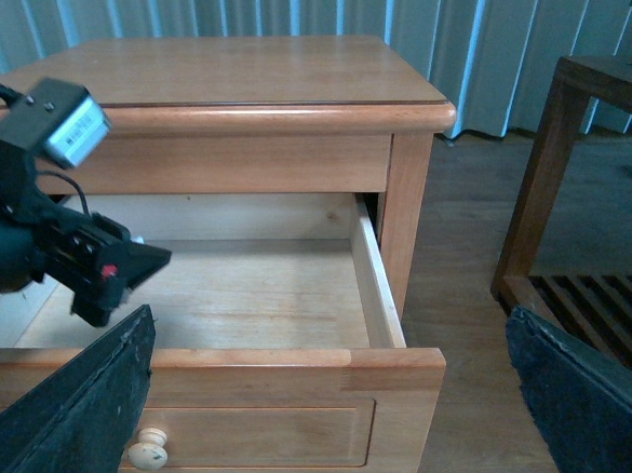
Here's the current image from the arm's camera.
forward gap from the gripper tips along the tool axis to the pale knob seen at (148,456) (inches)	3
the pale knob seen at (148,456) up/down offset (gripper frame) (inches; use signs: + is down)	+8
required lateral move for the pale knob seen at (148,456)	left
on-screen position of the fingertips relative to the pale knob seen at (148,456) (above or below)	above
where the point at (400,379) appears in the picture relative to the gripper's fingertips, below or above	below
